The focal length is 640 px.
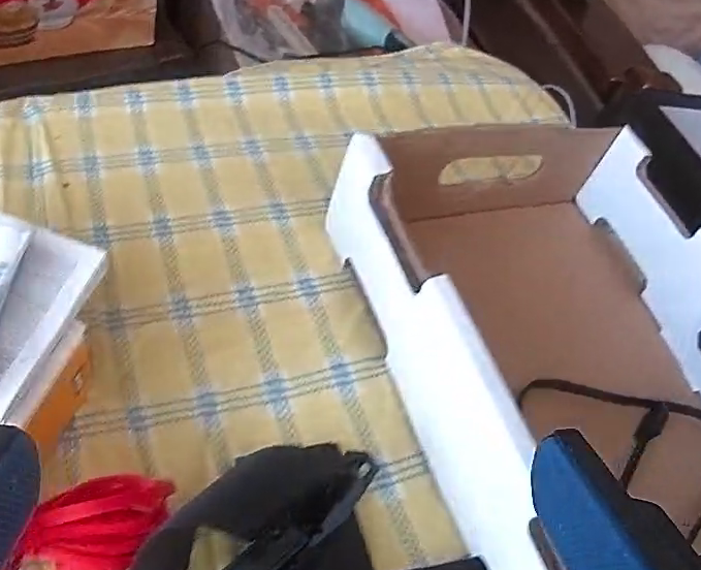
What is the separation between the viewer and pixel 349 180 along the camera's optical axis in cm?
27.7

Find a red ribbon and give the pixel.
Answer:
[94, 523]

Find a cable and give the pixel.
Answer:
[651, 430]

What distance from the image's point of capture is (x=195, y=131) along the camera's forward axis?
1.098ft

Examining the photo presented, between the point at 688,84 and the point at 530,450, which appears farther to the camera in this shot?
the point at 688,84

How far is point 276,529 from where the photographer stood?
0.669ft

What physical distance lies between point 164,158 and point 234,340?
0.373 feet

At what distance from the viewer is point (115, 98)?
1.079 feet

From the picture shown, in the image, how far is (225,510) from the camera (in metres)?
0.195

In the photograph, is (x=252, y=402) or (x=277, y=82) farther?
(x=277, y=82)

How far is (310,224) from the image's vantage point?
12.48 inches

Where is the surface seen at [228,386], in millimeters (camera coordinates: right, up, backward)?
(-49, -41, -253)

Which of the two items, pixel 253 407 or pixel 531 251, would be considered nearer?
pixel 253 407

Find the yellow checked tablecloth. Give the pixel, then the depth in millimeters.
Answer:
(208,213), 304 millimeters

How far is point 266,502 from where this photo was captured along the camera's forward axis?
8.00 inches

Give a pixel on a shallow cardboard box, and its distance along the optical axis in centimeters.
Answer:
[445,337], 22.2 centimeters

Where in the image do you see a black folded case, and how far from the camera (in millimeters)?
(280, 553), 200 millimeters

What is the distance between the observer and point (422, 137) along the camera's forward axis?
284 mm

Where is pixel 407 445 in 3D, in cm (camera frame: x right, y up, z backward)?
(2.4, -6.6, -25.8)

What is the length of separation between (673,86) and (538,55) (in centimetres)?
17.3

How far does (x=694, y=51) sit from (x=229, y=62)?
877 millimetres

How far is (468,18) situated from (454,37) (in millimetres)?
36
